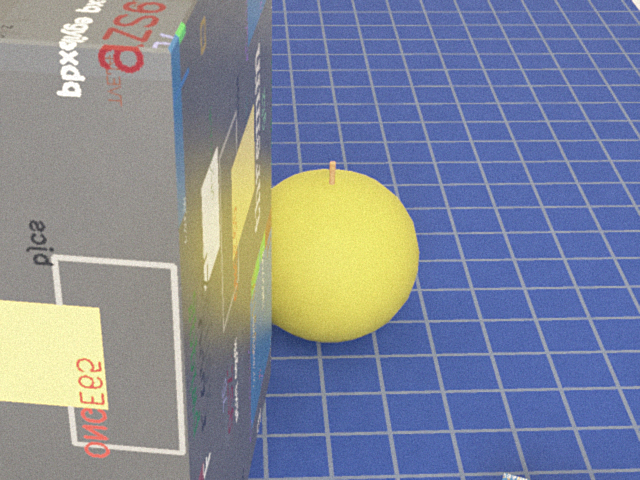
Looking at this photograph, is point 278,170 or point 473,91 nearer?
point 278,170

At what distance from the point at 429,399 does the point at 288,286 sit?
0.253 ft

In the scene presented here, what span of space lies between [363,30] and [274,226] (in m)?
0.38

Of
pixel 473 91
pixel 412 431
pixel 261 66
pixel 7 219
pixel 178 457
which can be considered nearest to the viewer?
pixel 7 219

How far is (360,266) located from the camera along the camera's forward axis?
19.96 inches

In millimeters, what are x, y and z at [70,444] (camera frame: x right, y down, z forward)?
(-68, 56, 335)

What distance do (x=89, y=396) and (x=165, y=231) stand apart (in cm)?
5.8

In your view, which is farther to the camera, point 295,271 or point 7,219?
point 295,271

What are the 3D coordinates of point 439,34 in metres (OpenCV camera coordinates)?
(0.084, -0.145, 0.858)

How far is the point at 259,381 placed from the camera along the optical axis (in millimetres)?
488

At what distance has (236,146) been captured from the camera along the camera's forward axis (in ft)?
1.24

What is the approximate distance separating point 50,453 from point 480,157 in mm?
416

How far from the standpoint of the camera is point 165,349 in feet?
1.03

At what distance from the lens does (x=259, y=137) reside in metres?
0.43

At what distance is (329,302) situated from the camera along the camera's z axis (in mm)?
510

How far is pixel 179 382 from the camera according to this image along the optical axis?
31.9 centimetres

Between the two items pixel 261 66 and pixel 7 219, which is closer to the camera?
pixel 7 219

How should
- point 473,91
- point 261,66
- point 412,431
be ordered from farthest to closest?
point 473,91
point 412,431
point 261,66

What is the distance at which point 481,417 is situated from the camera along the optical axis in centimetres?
50.8

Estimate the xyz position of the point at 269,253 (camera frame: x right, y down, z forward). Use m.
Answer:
(-0.020, 0.005, 0.490)

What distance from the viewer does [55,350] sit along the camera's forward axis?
0.32m

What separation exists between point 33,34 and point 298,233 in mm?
244

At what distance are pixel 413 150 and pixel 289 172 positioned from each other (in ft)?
0.25
